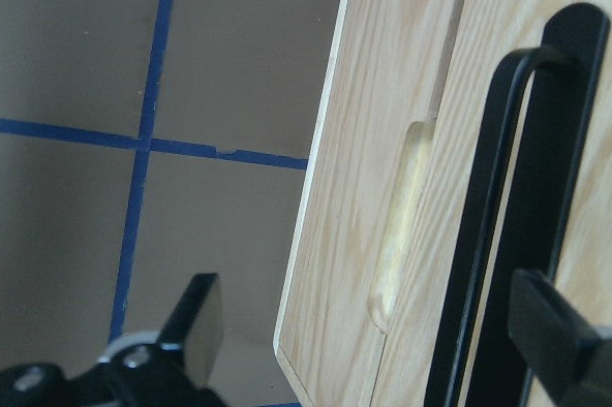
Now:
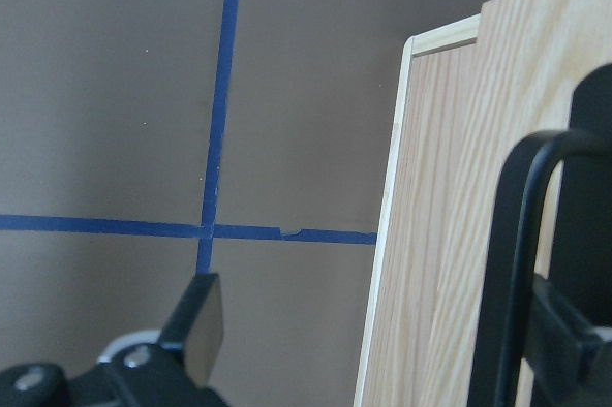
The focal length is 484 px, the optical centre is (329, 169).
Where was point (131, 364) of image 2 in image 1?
on the gripper
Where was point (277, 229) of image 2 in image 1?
[213, 148]
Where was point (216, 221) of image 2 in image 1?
[153, 135]
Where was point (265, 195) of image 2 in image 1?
[203, 114]
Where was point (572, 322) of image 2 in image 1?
on the gripper
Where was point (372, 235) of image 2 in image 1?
[302, 160]
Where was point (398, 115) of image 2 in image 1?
[334, 48]
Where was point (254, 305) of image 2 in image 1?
[189, 217]
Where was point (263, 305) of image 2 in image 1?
[196, 218]
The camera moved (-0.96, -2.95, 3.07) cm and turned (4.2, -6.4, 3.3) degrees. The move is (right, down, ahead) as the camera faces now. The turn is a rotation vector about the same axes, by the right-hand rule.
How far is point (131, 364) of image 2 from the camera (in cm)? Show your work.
Match in image 1: it moves with the camera, so can't triangulate
Depth: about 9.7 cm
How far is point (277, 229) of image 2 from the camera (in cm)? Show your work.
Match in image 1: (213, 148)
Lens distortion: small
Corrected for the turn = (213, 148) rotated by (-4.2, 6.4, -3.3) degrees = (269, 189)
Parallax in y = 189 - 229 = -40 px
Pixels from centre = 189 - 169 = 20 px
Depth = (focal length * move down - pixels from centre * move ahead) / parallax = (484 * (-2.95) - 20 * 3.07) / (-40) = (-1427.8 - 61.4) / (-40) = -1489.2 / (-40) = 37.2 cm
